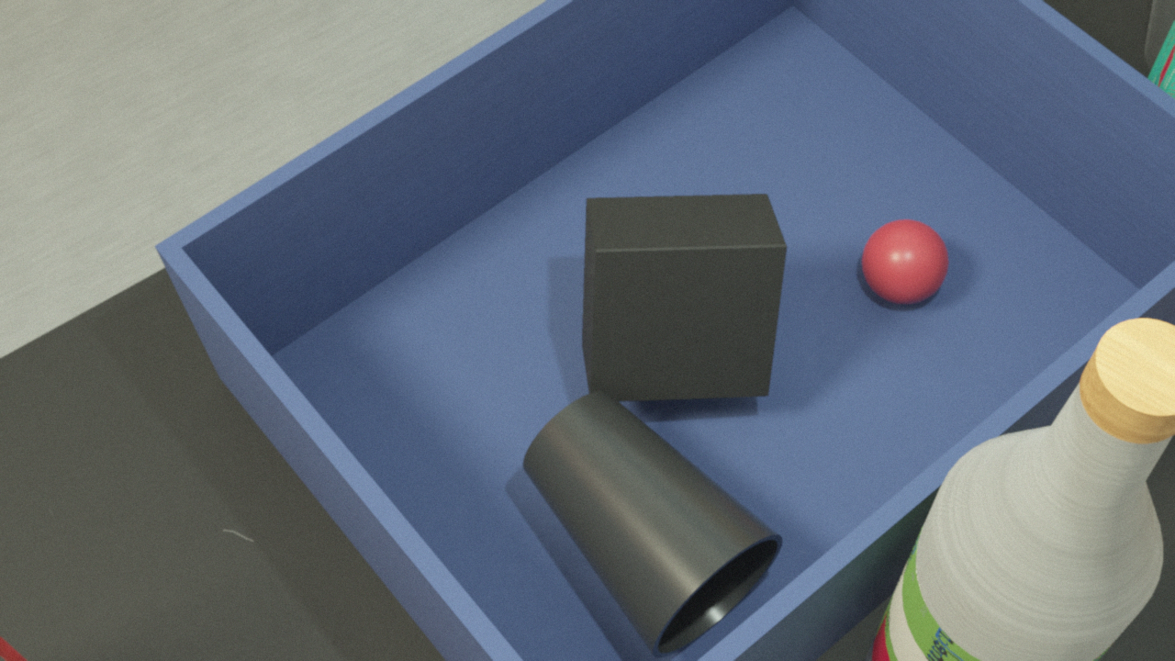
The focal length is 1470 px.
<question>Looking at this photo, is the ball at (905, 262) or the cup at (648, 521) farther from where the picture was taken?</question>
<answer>That would be the ball.</answer>
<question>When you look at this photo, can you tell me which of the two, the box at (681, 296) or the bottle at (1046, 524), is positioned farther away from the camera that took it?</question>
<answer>The box is further.</answer>
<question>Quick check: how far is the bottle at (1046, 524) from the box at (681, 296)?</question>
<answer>It's about 24.0 cm.</answer>
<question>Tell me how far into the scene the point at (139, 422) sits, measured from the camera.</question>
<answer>73.6 cm.</answer>
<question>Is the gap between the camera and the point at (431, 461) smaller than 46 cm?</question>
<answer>No.</answer>
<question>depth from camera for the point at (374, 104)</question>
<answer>That's 175.9 cm.</answer>
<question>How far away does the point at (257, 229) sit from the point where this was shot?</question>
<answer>The depth is 67.1 cm.</answer>
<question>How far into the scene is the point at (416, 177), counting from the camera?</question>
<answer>About 72.7 cm.</answer>
